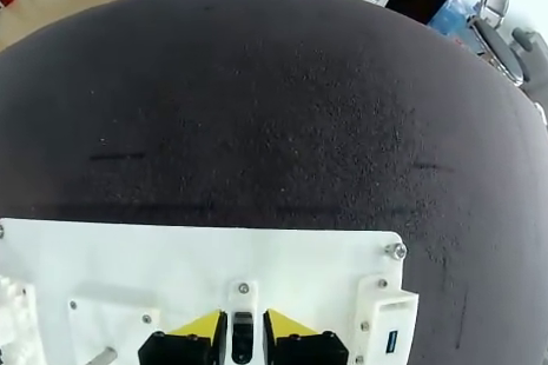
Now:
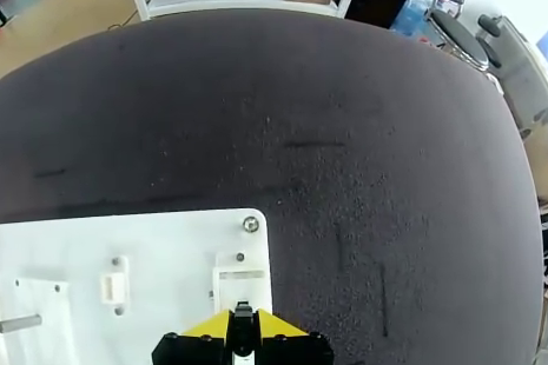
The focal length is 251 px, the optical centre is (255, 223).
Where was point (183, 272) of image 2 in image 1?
[319, 300]
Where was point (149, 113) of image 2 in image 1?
[261, 99]
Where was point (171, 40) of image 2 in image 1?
[269, 15]
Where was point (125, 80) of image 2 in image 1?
[218, 51]
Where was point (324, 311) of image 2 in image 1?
[424, 327]
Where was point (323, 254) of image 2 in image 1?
[430, 276]
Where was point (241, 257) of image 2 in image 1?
[382, 283]
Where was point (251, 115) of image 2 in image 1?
[377, 126]
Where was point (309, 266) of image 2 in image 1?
[420, 287]
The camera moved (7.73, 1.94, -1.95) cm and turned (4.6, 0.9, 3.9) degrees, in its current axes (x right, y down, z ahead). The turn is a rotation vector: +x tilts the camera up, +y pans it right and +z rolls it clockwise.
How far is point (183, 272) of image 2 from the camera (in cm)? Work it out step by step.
Same point in image 1: (319, 300)
Lens distortion: small
Corrected for the turn = (319, 300) rotated by (-4.6, -0.9, -3.9) degrees = (322, 318)
Shift in x = 322 - 183 = 139 px
Pixels from centre = 322 - 255 = 67 px
Depth = (focal length * move right - pixels from centre * move ahead) / shift = (251 * 7.73 - 67 * (-1.95)) / 139 = (1940.23 - (-130.65)) / 139 = 2070.88 / 139 = 14.9 cm
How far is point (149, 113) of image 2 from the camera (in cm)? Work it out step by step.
Same point in image 1: (261, 99)
Lens distortion: too large to triangulate
Depth ≈ 16.5 cm
